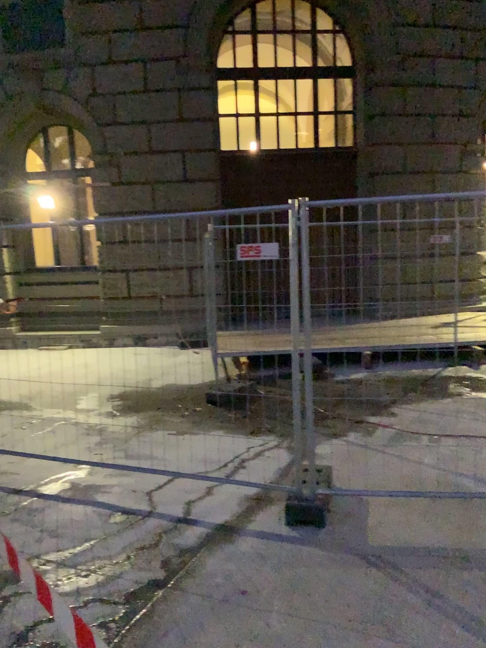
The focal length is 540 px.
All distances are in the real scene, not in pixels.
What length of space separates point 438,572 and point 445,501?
0.78m

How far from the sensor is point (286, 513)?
337 cm

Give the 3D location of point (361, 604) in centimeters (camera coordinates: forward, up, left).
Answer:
(250, -134, -56)

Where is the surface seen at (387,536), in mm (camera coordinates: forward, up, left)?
(3070, -1254, -830)

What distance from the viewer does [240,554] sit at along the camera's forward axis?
9.72 feet

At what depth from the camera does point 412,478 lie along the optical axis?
3.78m

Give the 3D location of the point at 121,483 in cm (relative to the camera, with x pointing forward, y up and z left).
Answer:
(393, -122, 88)

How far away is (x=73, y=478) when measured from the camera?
399 cm

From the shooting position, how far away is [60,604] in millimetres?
2564

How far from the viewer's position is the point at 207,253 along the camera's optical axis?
3.47 metres

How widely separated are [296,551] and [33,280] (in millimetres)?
2694

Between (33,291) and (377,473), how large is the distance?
9.48 ft

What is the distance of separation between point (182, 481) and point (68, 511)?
2.74 ft

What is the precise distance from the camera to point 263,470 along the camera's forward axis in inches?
161

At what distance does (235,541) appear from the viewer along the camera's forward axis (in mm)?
3102

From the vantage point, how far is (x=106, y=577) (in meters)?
2.77
